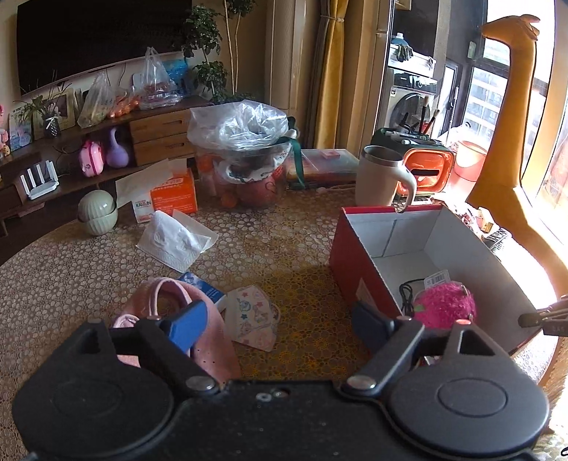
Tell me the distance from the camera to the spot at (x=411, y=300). about 36.2 cm
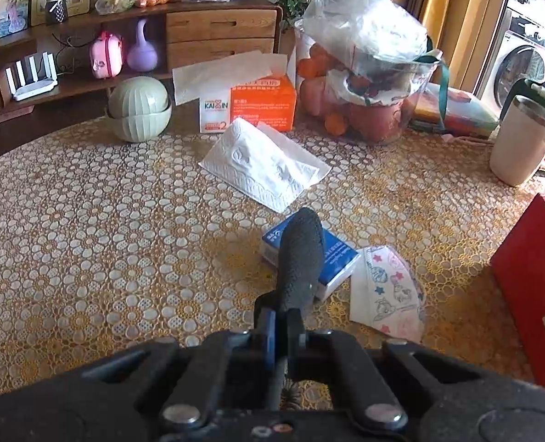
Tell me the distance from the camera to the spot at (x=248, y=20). about 128.2 cm
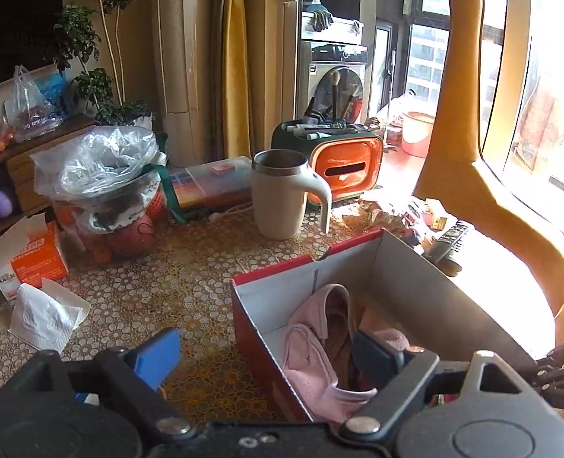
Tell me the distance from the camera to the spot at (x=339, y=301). about 34.4 cm
